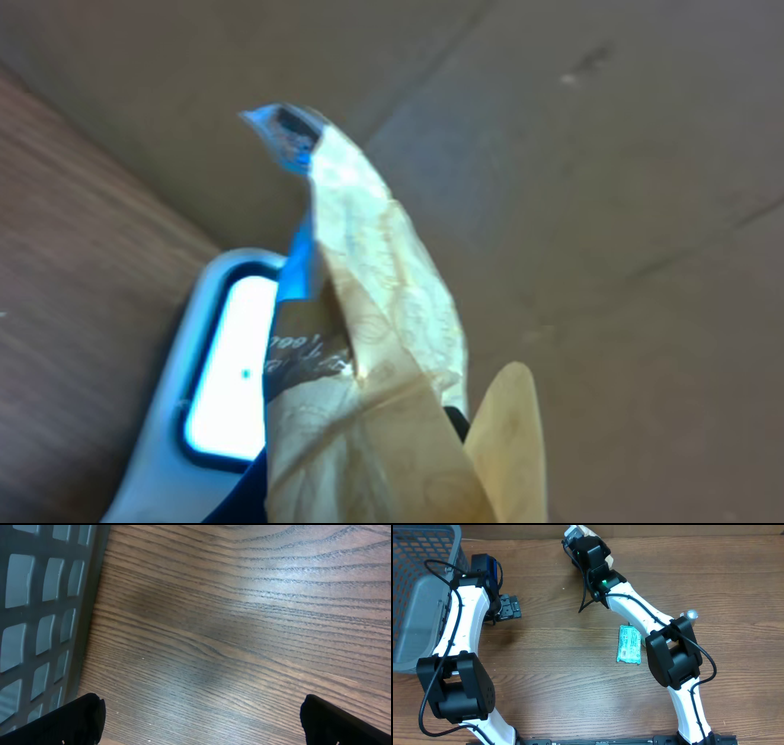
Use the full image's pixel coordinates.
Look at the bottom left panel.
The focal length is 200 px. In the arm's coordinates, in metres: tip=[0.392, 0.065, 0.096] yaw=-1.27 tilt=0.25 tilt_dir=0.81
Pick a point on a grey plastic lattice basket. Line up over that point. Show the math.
Grey plastic lattice basket: pixel (36, 616)
Where the gripper would land: (208, 645)
Gap right in the picture ≈ -0.094 m
Gap up in the picture ≈ 0.038 m
Picture right, in the arm's axes = (cos(yaw), sin(yaw)) = (cos(-1.27), sin(-1.27)) = (0.296, -0.955)
Picture up, in the arm's axes = (-sin(yaw), cos(yaw)) = (0.955, 0.296)
Move = gap right * picture right + gap up * picture up = -0.094 * (0.296, -0.955) + 0.038 * (0.955, 0.296) = (0.008, 0.101) m
Target = tip + move = (0.392, 0.065) + (0.008, 0.101) = (0.400, 0.166) m
Distance to move = sqrt(0.008^2 + 0.101^2) = 0.101 m
Lined up before moving (within 0.02 m)? 0.101 >= 0.02, so no
